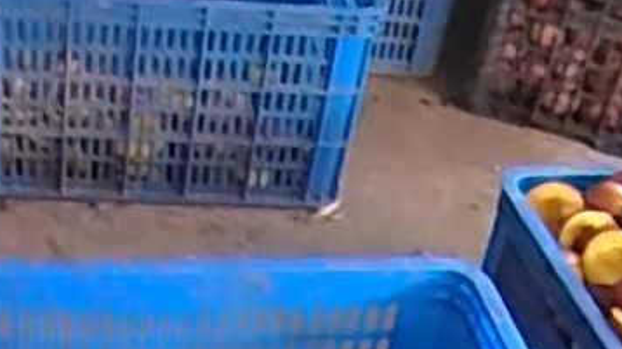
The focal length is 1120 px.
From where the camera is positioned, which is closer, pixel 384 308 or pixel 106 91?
pixel 384 308

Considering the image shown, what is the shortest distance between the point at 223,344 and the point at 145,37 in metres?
0.501

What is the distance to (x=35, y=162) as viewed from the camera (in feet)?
4.735

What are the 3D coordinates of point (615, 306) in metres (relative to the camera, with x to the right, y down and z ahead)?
(0.277, 0.121, 1.049)

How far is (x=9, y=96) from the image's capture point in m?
1.355

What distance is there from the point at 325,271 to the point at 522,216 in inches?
10.10

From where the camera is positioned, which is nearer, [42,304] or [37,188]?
[42,304]

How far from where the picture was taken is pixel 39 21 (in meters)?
1.272

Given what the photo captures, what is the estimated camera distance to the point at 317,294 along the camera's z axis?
37.06 inches

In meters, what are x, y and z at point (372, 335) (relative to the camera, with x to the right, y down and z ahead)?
(0.055, 0.146, 1.018)

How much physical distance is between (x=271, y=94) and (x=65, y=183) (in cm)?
29.7

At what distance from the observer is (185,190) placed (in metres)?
1.497

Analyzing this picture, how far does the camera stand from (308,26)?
1352 mm

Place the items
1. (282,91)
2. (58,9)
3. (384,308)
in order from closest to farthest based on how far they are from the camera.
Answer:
(384,308)
(58,9)
(282,91)

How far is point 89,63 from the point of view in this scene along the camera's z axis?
1.373 meters

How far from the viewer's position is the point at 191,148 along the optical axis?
148.3cm

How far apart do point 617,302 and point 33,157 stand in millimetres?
758

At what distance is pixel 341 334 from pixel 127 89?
1.679 ft

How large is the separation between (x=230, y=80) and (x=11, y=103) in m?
0.277

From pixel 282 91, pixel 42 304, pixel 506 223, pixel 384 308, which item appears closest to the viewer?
pixel 42 304

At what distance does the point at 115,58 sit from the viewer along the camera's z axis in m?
1.364

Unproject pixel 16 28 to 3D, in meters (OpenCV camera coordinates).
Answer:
(-0.338, -0.168, 1.275)

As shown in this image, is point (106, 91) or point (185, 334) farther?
point (106, 91)
